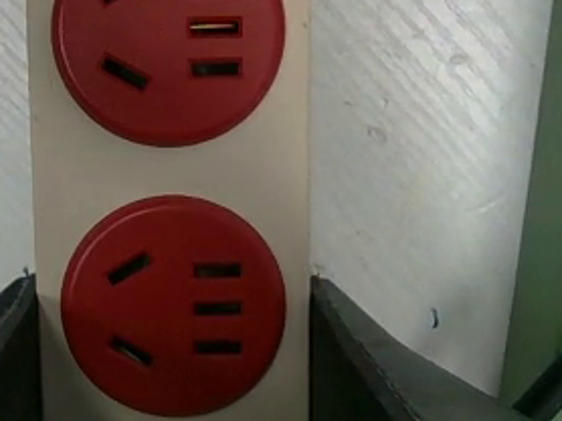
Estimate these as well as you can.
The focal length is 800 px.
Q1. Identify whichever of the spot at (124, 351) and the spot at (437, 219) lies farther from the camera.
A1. The spot at (437, 219) sits farther back.

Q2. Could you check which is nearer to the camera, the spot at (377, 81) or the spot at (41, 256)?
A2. The nearer one is the spot at (41, 256).

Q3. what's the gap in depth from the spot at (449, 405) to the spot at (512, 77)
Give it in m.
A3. The spot at (512, 77) sits 0.098 meters further back.

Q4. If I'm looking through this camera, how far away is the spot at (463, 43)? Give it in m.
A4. About 0.187 meters.

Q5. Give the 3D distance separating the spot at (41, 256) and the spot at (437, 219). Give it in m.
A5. Looks like 0.101 meters.

